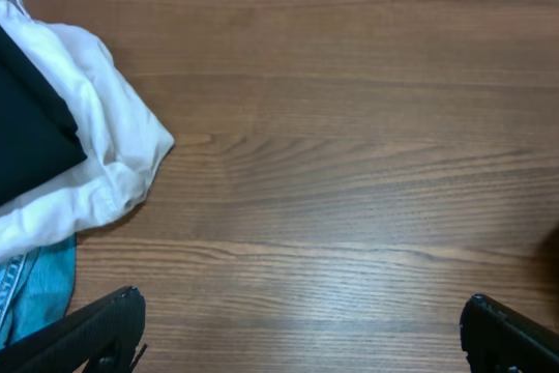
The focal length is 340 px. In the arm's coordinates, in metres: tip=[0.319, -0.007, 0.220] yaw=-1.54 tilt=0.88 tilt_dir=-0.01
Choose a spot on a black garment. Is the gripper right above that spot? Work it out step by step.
Black garment: pixel (27, 146)
Spot straight below the gripper: (288, 328)
Error right in the picture ≈ -0.196 m
Error up in the picture ≈ 0.117 m
Picture right, in the arm's axes = (cos(yaw), sin(yaw)) = (cos(-1.54), sin(-1.54)) = (0.031, -1.000)
Picture up, in the arm's axes = (-sin(yaw), cos(yaw)) = (1.000, 0.031)
Move = error right * picture right + error up * picture up = -0.196 * (0.031, -1.000) + 0.117 * (1.000, 0.031) = (0.111, 0.200) m
New position = tip + move = (0.319, -0.007) + (0.111, 0.200) = (0.430, 0.193) m
Length of the move = sqrt(0.111^2 + 0.200^2) = 0.229 m
Lined up (within 0.02 m)? 0.229 >= 0.02, so no
